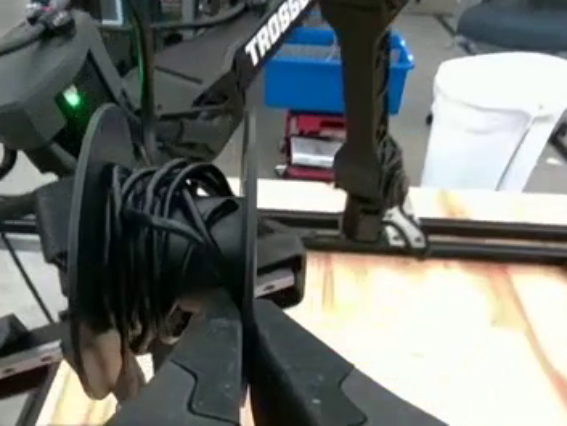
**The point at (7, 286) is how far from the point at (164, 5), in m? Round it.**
Looks like 1.6 m.

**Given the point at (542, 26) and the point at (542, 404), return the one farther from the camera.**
The point at (542, 26) is further away.

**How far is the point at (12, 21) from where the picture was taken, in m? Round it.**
Depth: 3.9 m.

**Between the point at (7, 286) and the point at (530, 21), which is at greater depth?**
Farther: the point at (530, 21)

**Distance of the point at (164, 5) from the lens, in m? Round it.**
That's 2.6 m.

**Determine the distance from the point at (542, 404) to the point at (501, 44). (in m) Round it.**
2.4 m

